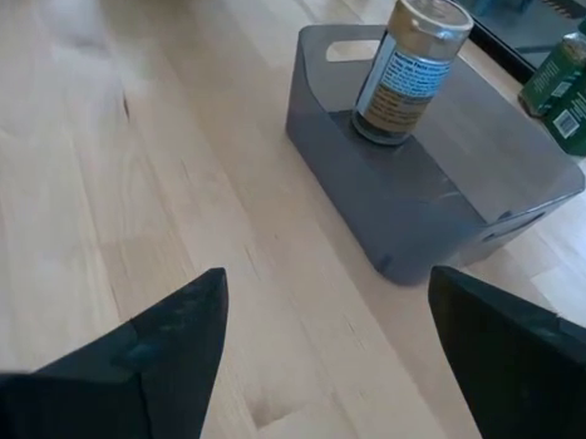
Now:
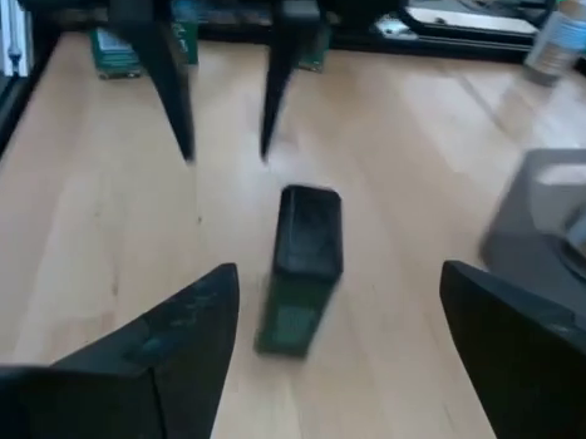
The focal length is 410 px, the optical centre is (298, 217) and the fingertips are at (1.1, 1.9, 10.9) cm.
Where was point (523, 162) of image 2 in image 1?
[302, 39]
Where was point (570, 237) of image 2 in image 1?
[359, 109]
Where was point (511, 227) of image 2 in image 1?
[303, 106]
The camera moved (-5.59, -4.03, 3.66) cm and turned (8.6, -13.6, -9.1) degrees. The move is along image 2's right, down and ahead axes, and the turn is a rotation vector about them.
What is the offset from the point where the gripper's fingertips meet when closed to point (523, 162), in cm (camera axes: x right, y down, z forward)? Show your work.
Match in image 1: (302, 39)
Lens distortion: small
Without the rotation = (302, 39) rotated by (-8.6, 13.6, 9.1) degrees = (422, 113)
Disparity in x = 422 − 523 = -101 px
Pixels from centre = 422 − 298 = 124 px
Depth = (focal length × move right − pixels from centre × move ahead) ÷ disparity = (410 × (-5.59) − 124 × 3.66) ÷ (-101) = (-2291.9 − 453.84) ÷ (-101) = -2745.74 ÷ (-101) = 27.2 cm
Right of the camera ≈ 15.2 cm
Down from the camera ≈ -3.7 cm
Offset = (right, down, depth) − fingertips = (15.2, -3.7, 27.2) − (1.1, 1.9, 10.9) = (14.1, -5.6, 16.3) cm
Between the fingers? no
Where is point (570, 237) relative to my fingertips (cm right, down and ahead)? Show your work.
Match in image 1: (359, 109)
Lens distortion: small
Without the rotation = (359, 109) rotated by (-8.6, 13.6, 9.1) degrees = (473, 187)
Disparity in x = 473 − 570 = -97 px
Pixels from centre = 473 − 298 = 175 px
Depth = (focal length × move right − pixels from centre × move ahead) ÷ disparity = (410 × (-5.59) − 175 × 3.66) ÷ (-97) = (-2291.9 − 640.5) ÷ (-97) = -2932.4 ÷ (-97) = 30.2 cm
Right of the camera ≈ 20.3 cm
Down from the camera ≈ 1.5 cm
Offset = (right, down, depth) − fingertips = (20.3, 1.5, 30.2) − (1.1, 1.9, 10.9) = (19.2, -0.4, 19.3) cm
Between the fingers? no
